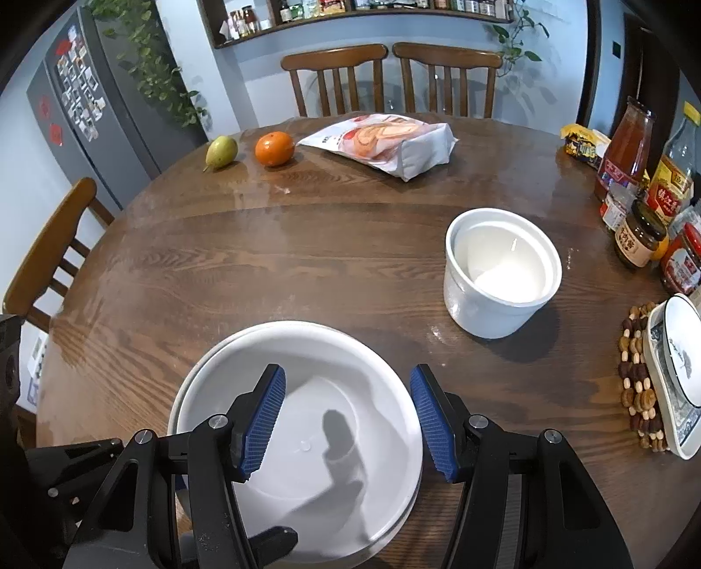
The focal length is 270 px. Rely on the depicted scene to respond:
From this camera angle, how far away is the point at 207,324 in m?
0.229

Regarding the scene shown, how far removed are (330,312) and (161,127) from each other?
138.2 cm

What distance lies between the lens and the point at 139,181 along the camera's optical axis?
3.036 ft

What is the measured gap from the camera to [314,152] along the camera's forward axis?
38.7 cm

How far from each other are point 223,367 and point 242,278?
13.6 cm

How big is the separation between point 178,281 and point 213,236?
0.242 feet

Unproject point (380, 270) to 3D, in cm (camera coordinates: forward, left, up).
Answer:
(23.5, -2.9, 2.4)

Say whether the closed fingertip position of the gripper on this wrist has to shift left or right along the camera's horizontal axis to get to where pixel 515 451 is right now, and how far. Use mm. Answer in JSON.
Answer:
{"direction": "right", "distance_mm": 51}

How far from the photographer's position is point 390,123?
30.6 centimetres

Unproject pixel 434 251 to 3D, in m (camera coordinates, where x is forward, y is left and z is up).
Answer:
(0.240, -0.081, 0.044)

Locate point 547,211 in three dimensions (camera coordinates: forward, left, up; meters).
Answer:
(0.253, -0.247, 0.107)

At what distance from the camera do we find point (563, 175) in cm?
29.5

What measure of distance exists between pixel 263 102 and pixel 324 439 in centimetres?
156.7

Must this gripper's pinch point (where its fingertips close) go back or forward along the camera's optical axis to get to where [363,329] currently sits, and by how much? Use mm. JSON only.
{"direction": "forward", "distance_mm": 76}

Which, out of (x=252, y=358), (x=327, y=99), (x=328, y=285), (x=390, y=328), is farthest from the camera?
(x=327, y=99)

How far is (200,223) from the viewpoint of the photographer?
32.5 cm

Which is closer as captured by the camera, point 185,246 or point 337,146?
point 185,246

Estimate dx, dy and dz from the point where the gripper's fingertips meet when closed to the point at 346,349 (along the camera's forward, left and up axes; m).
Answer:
(0.005, 0.002, 0.011)

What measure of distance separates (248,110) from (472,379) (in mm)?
1584

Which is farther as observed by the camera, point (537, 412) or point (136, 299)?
point (136, 299)

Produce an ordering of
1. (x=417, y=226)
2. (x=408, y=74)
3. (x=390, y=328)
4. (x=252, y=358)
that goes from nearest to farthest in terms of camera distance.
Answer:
(x=252, y=358) → (x=390, y=328) → (x=417, y=226) → (x=408, y=74)

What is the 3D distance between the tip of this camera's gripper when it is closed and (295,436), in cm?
6.3

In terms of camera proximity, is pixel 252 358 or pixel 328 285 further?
pixel 328 285

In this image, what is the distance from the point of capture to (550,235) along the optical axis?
23.3cm

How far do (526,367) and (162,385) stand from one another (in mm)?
311

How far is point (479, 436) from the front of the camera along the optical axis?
0.221 ft

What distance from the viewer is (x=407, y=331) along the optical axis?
20.0cm
